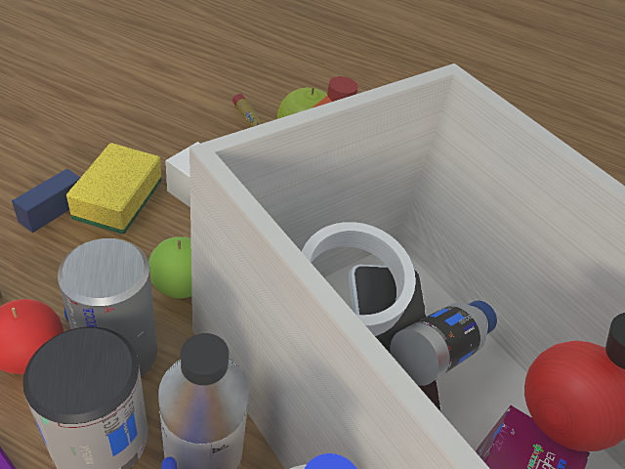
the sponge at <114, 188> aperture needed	7.0 centimetres
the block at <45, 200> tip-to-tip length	6.1 centimetres
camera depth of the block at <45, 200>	61.4 centimetres
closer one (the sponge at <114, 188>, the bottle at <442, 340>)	The bottle
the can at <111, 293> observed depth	43.9 centimetres
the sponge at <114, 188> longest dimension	9.8 centimetres
